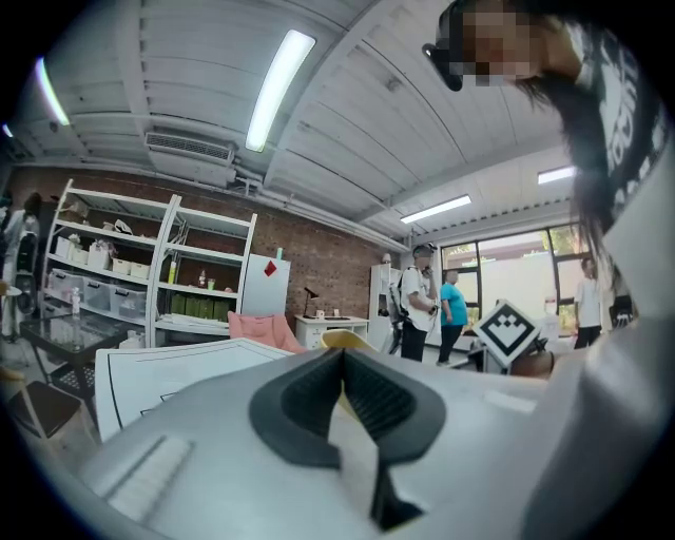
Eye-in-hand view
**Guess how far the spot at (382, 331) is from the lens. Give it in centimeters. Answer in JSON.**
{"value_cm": 333}

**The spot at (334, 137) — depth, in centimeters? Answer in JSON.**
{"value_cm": 163}

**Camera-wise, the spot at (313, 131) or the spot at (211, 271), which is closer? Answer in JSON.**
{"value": "spot at (313, 131)"}

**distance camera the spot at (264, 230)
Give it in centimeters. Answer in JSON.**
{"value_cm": 255}

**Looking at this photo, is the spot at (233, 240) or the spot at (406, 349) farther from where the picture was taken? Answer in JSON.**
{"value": "spot at (233, 240)"}

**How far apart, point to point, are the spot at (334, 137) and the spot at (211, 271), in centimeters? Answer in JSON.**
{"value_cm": 252}

